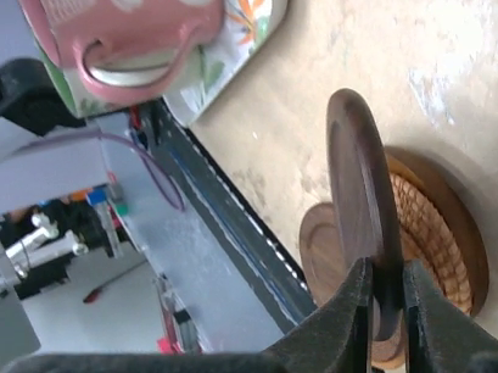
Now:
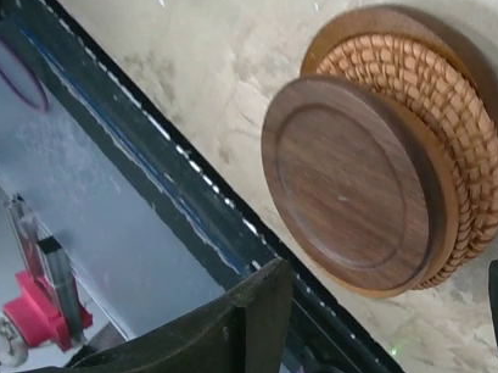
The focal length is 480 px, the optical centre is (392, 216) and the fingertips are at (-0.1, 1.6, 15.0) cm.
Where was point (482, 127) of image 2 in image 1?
[444, 236]
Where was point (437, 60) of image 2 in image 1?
[411, 188]
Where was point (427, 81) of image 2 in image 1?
[406, 203]
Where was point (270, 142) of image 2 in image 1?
[305, 247]
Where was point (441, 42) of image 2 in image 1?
[413, 174]
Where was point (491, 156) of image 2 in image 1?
[453, 258]
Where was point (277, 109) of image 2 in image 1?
[305, 225]
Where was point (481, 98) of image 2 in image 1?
[442, 214]
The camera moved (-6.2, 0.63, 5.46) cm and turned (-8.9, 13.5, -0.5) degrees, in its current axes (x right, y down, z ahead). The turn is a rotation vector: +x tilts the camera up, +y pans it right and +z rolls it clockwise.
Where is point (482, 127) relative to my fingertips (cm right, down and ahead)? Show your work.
In image 1: (444, 236)
Lens distortion: small
With the camera's turn undone = (444, 236) rotated by (8.9, -13.5, 0.5) degrees = (330, 161)
Shift in x = 330 − 482 = -152 px
Pixels from centre = 330 − 392 = -62 px
Depth = (focal length × move right − pixels from centre × move ahead) / shift = (480 × (-6.2) − (-62) × 5.46) / (-152) = (-2976 − (-338.52)) / (-152) = -2637.48 / (-152) = 17.4 cm
Right of the camera = (x − centre x) × depth / focal length = (482 − 392) × 17.4 / 480 = 3.3 cm
Down from the camera = (y − centre y) × depth / focal length = (127 − 216) × 17.4 / 480 = -3.2 cm
From the fingertips = (right, down, depth) − fingertips = (3.3, -3.2, 17.4) − (-0.1, 1.6, 15.0) = (3.4, -4.8, 2.4) cm
Is that point where the fingertips would close? no
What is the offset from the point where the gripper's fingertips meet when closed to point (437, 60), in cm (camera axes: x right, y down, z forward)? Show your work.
In image 1: (411, 188)
Lens distortion: small
With the camera's turn undone = (411, 188) rotated by (8.9, -13.5, 0.5) degrees = (296, 110)
Shift in x = 296 − 437 = -141 px
Pixels from centre = 296 − 392 = -96 px
Depth = (focal length × move right − pixels from centre × move ahead) / shift = (480 × (-6.2) − (-96) × 5.46) / (-141) = (-2976 − (-524.16)) / (-141) = -2451.84 / (-141) = 17.4 cm
Right of the camera = (x − centre x) × depth / focal length = (437 − 392) × 17.4 / 480 = 1.6 cm
Down from the camera = (y − centre y) × depth / focal length = (60 − 216) × 17.4 / 480 = -5.7 cm
From the fingertips = (right, down, depth) − fingertips = (1.6, -5.7, 17.4) − (-0.1, 1.6, 15.0) = (1.7, -7.3, 2.4) cm
Is that point where the fingertips would close? no
